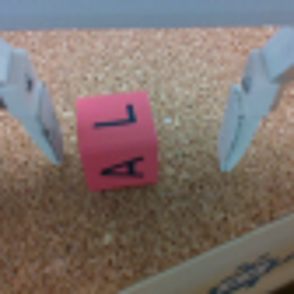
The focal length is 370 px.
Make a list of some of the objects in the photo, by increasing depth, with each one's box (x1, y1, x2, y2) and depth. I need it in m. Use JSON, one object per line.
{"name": "pink letter cube", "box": [77, 91, 158, 192], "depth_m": 0.165}
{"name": "beige box", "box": [119, 217, 294, 294], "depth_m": 0.239}

